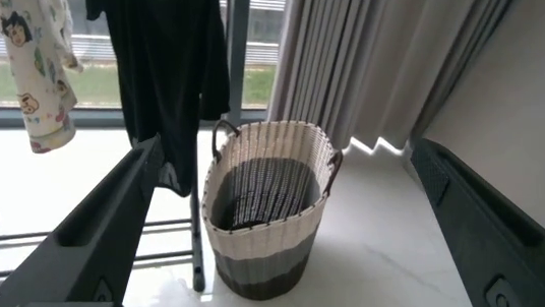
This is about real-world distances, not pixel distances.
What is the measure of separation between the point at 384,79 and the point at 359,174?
0.49 meters

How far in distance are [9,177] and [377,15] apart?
5.438 ft

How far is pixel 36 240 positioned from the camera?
1.11 metres

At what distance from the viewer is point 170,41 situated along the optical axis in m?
0.69

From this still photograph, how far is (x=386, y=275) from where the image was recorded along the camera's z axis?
1263 millimetres

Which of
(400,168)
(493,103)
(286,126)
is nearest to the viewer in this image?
(286,126)

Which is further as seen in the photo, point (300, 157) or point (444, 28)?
point (444, 28)

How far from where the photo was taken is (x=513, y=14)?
1.39 meters

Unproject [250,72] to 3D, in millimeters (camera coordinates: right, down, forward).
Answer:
(-114, -416, 1691)

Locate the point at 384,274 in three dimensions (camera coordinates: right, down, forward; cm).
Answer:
(43.0, 46.5, 126.6)

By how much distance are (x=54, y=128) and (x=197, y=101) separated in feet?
0.98

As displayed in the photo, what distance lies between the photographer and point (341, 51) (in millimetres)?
1413

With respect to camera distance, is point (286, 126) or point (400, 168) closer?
point (286, 126)

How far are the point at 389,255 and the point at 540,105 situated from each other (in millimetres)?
793

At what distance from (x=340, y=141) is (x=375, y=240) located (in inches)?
22.35

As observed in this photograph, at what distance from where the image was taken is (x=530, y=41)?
1.31m

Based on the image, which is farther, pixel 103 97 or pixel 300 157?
pixel 103 97

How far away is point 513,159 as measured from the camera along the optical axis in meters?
1.30

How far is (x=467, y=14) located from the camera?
4.912ft

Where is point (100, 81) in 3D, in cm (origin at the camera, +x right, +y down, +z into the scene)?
(-85.1, -35.5, 158.2)

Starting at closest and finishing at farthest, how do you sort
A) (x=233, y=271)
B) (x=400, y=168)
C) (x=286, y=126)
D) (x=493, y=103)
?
1. (x=233, y=271)
2. (x=286, y=126)
3. (x=493, y=103)
4. (x=400, y=168)

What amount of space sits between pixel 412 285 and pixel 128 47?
124.0cm

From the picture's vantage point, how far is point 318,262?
4.141ft
